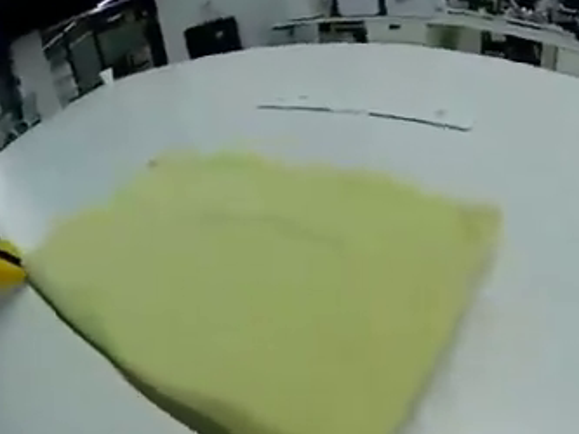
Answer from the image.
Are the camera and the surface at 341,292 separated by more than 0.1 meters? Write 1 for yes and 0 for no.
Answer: 1
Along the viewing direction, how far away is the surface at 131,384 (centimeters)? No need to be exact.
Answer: About 17 centimeters from the camera.
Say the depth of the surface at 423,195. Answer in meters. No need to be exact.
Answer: About 0.25 meters.
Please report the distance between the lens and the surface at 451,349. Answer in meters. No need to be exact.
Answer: Depth: 0.15 meters.
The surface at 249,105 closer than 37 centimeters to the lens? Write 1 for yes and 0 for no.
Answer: 0
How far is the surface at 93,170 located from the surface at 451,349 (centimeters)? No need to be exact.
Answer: The distance is about 51 centimeters.
